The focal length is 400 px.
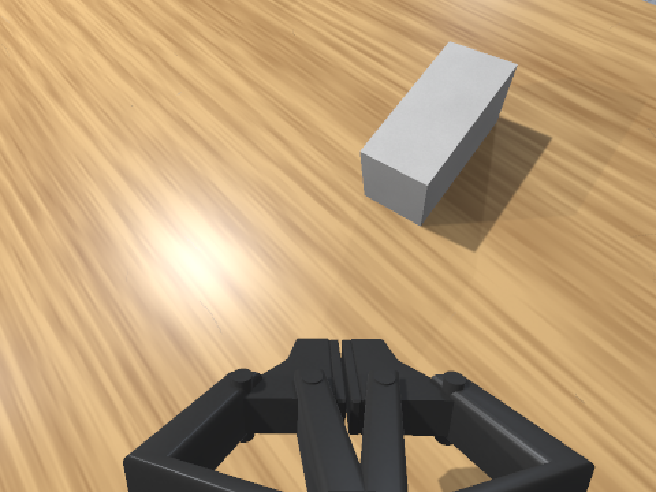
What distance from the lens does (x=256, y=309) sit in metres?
0.188

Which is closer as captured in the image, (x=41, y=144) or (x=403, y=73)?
(x=403, y=73)

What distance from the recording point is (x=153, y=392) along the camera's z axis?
17.8 centimetres

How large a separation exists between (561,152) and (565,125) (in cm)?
1.7

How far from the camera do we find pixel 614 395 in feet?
0.513

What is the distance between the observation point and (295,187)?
0.697ft

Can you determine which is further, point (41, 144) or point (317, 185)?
point (41, 144)

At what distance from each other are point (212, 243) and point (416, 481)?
0.462ft

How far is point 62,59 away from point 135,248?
0.186 m

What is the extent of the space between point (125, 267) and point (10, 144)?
14.4 cm

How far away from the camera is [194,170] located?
8.92 inches

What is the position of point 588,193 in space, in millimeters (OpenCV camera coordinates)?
(118, -24, 190)

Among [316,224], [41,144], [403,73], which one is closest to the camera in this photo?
[316,224]

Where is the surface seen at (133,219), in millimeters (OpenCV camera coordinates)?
(-111, -15, 219)

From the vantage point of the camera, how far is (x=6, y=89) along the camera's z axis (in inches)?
11.10

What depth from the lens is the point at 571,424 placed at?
0.154 meters

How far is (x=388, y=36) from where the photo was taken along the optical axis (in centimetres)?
24.7

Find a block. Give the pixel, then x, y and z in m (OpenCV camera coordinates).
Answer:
(435, 130), at (0.044, -0.049, 0.170)
